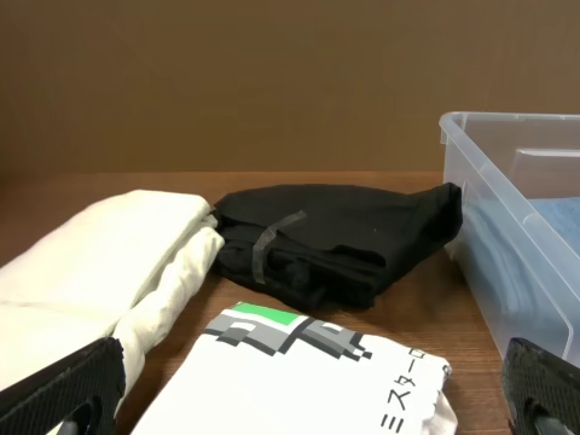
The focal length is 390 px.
point (231, 213) vs point (204, 273) nearer - Point (204, 273)
depth reading for point (328, 361) - 10 inches
depth of point (264, 115) - 23 inches
